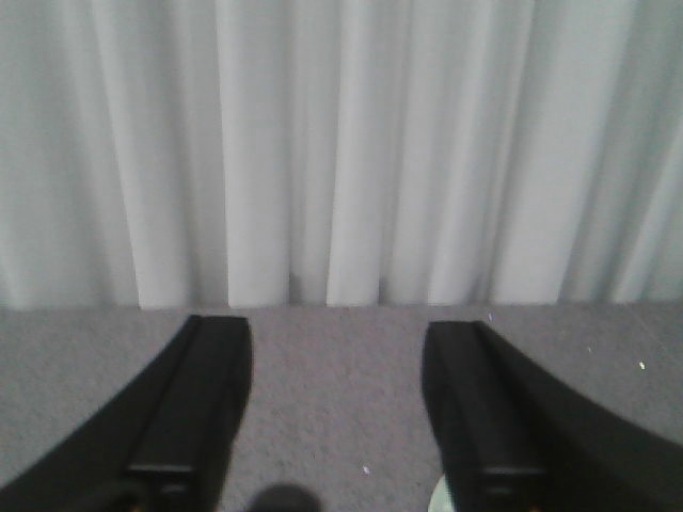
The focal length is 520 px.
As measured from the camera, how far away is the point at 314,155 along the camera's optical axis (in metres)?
0.632

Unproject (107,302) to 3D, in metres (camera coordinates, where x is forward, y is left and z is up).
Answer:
(0.714, 0.319, -0.095)

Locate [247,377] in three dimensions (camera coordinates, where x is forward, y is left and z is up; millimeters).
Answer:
(106, 19, -29)

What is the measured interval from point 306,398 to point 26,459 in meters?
0.267

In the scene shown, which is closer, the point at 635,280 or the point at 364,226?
the point at 364,226

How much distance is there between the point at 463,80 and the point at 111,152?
0.422 metres

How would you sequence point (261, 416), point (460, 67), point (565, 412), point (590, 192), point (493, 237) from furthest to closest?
point (493, 237), point (590, 192), point (460, 67), point (261, 416), point (565, 412)

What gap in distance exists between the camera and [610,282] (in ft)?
2.417

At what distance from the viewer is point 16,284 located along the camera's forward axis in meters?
0.676

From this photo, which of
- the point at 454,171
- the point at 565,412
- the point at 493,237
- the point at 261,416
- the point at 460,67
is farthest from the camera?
the point at 493,237

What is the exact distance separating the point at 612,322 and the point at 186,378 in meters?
0.717

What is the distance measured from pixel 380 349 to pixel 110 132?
0.411 m

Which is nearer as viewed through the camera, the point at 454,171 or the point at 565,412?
the point at 565,412

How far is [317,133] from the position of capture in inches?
24.31

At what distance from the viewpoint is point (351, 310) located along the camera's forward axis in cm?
69.6

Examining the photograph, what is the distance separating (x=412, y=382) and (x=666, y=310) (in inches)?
15.42

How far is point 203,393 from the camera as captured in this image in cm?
8.6

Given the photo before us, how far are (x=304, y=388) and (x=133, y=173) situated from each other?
311mm

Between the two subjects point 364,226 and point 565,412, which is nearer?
point 565,412

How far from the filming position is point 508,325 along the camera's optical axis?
2.220 ft

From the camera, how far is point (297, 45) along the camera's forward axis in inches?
22.50

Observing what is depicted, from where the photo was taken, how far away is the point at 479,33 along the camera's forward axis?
1.861 ft

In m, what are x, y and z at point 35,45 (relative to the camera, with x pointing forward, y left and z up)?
(0.563, 0.327, 0.200)
